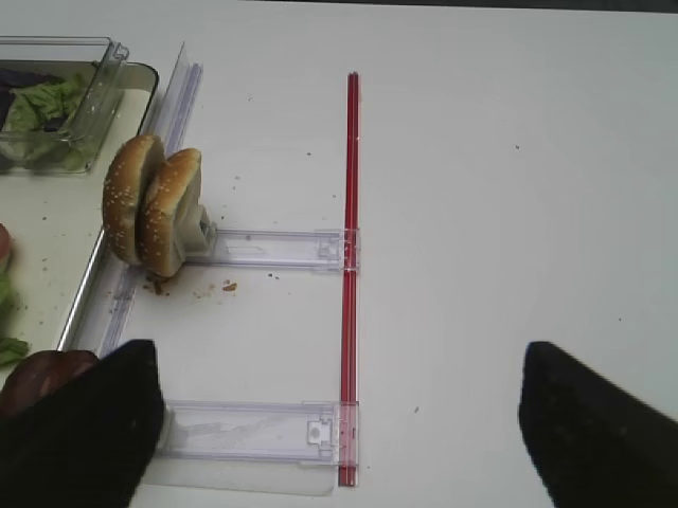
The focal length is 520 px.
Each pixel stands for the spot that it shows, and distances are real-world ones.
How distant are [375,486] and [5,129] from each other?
16.43 inches

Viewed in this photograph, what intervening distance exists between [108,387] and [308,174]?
1.212 ft

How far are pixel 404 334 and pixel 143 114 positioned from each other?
322mm

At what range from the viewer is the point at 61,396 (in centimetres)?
9.0

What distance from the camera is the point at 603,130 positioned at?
1.621 ft

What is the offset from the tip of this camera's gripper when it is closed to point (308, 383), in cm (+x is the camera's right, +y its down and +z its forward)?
(-2.2, 6.3, 22.3)

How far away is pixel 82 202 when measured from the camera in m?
0.428

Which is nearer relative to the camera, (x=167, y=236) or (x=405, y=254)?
(x=167, y=236)

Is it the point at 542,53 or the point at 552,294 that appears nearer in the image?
the point at 552,294

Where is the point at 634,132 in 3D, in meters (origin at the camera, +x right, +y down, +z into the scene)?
(0.276, -0.100, 0.493)

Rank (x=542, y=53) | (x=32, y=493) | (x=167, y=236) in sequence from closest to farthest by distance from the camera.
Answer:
(x=32, y=493) < (x=167, y=236) < (x=542, y=53)

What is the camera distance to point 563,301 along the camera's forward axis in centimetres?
38.5

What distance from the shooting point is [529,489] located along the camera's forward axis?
1.013 ft

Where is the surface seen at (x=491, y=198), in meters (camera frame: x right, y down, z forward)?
(0.127, -0.034, 0.442)

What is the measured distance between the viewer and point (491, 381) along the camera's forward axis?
0.347 metres

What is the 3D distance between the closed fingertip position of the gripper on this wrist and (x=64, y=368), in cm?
22.6

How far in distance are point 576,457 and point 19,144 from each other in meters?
0.467

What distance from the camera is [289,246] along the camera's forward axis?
408 mm

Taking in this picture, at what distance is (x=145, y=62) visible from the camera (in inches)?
21.24

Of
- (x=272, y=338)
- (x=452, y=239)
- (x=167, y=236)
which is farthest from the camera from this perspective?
(x=452, y=239)

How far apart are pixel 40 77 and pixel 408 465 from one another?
466 millimetres

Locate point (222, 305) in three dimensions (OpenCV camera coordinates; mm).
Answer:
(-86, 49, 376)

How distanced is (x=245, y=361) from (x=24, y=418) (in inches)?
10.77

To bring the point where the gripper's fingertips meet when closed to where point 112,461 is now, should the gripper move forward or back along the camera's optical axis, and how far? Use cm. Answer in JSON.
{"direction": "back", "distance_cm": 2.2}

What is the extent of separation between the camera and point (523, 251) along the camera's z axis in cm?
41.0

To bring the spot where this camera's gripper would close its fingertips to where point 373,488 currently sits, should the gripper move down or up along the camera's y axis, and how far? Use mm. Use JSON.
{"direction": "down", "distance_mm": 115}
